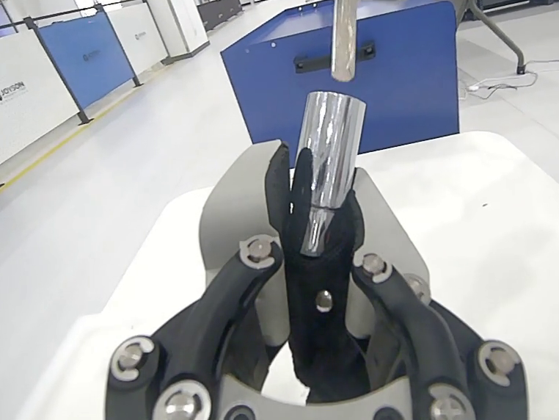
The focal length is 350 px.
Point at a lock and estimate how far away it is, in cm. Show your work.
Pixel: (328, 156)
Opposite edges: (309, 254), (338, 92)
Size in pixels = sqrt((338 - 309)**2 + (254 - 92)**2) = 165 px
Physical size ~ 5.3 cm
Depth = focal length * physical size / size in pixels = 350 * 5.3 / 165 = 11.2 cm
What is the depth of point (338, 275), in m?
0.11
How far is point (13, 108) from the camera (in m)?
3.41
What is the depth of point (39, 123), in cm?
366.5
